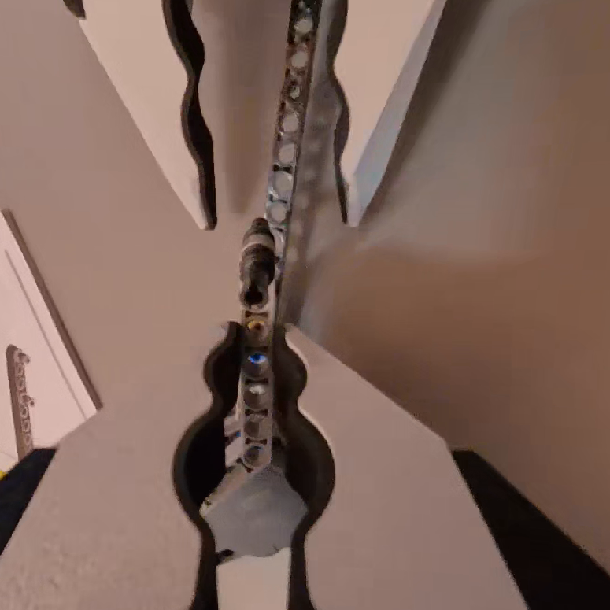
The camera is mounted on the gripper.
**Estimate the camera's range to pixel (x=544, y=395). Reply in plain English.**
Roughly 19.1 centimeters from the viewpoint.

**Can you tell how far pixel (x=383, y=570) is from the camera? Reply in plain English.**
I'd say 7.4 centimeters.

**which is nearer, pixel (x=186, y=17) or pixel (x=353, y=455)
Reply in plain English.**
It looks like pixel (x=353, y=455) is nearer.

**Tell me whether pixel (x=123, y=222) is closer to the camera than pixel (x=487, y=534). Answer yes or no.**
no

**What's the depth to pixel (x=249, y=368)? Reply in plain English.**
Estimated at 14.4 centimeters.

